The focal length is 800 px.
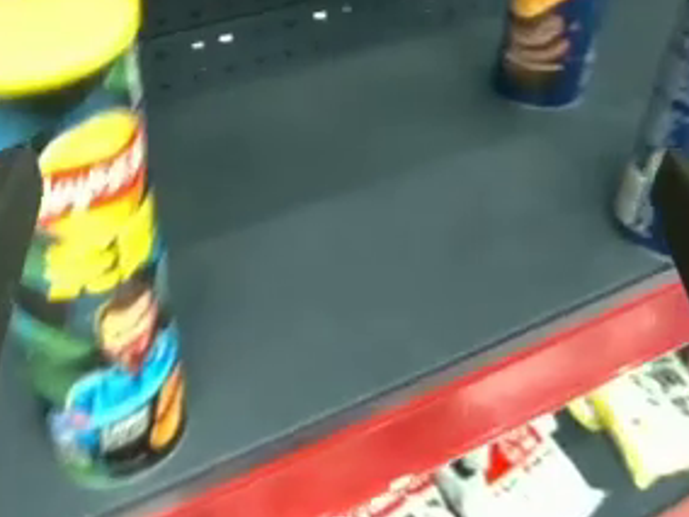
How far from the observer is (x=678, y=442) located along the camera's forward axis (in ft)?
2.827

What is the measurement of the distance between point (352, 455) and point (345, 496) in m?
0.023

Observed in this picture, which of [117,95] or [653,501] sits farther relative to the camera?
[653,501]

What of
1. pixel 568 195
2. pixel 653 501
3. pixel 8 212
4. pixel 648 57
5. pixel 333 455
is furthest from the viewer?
pixel 653 501

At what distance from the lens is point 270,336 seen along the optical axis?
0.402 m

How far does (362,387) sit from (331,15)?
330 mm

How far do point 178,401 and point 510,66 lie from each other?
1.152 feet

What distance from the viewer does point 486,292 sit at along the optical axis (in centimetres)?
43.1

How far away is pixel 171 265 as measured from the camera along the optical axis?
43.6cm

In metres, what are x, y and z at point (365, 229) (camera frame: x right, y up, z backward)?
(0.010, 0.017, -0.465)

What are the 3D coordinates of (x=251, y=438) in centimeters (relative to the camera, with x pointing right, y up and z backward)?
(-4.3, -8.0, -35.6)

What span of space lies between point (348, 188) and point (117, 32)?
28.9 cm

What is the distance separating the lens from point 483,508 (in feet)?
2.537

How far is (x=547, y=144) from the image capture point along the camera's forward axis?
533 millimetres

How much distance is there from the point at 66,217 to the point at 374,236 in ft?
0.812

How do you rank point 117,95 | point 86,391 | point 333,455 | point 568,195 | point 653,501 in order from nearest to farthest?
1. point 117,95
2. point 86,391
3. point 333,455
4. point 568,195
5. point 653,501

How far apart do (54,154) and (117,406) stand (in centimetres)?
12.2

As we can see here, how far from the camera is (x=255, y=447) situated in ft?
1.161

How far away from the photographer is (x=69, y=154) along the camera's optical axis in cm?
21.8

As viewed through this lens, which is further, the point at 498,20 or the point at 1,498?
the point at 498,20

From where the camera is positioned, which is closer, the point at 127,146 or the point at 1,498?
the point at 127,146

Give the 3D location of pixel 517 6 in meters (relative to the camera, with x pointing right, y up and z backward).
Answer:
(0.115, 0.170, -0.532)

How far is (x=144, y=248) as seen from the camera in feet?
0.875
